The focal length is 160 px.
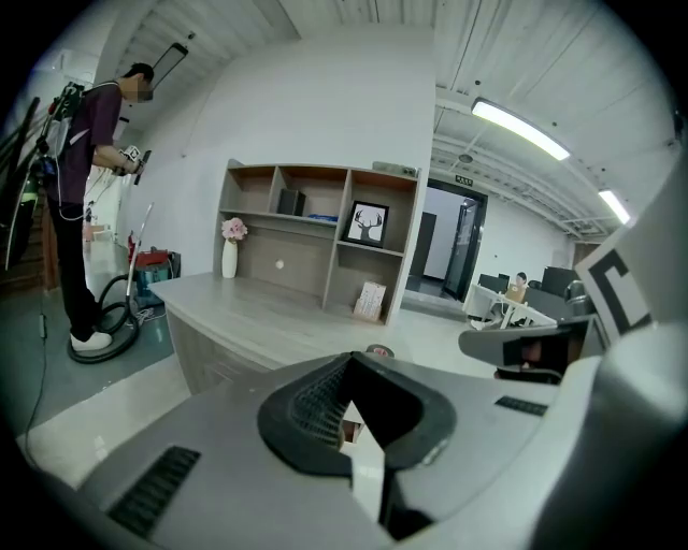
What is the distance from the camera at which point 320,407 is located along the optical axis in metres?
0.070

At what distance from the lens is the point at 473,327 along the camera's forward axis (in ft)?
8.030

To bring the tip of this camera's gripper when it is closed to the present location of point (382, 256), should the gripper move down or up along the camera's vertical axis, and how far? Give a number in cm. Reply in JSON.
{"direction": "up", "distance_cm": 13.0}

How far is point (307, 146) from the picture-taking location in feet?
2.180

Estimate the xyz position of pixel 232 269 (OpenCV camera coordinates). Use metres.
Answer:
(-0.580, -0.025, 0.727)

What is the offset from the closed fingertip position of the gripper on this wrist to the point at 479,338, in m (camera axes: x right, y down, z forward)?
(0.110, 0.005, 0.006)

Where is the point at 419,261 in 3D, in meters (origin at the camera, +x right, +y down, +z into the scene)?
(1.800, -0.311, 3.836)

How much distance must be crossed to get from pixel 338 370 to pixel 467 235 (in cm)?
412.1

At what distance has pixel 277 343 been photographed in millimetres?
374

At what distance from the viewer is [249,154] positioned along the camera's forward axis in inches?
28.95

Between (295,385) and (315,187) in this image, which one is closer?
(295,385)

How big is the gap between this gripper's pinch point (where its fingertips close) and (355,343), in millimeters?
371

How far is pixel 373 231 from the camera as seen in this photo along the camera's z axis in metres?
0.613

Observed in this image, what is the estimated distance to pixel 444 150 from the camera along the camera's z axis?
1.910 meters

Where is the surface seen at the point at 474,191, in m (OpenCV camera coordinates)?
(2.707, -1.755, 2.721)

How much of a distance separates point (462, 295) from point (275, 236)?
3.741 meters

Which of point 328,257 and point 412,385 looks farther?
point 328,257

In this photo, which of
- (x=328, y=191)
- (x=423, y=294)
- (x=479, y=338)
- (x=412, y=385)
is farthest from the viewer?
(x=423, y=294)

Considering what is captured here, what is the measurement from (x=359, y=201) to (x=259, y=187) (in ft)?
1.719

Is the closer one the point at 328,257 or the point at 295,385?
the point at 295,385

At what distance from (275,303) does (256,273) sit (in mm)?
327

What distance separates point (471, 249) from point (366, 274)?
3.387 meters

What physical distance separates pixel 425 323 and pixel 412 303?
0.688 meters

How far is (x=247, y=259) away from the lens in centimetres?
80.1

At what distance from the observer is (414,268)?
3.884 meters

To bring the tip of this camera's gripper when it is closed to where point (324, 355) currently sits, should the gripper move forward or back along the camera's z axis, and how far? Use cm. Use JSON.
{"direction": "forward", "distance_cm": 26.2}

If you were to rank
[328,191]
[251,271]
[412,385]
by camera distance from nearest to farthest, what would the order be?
[412,385] < [328,191] < [251,271]
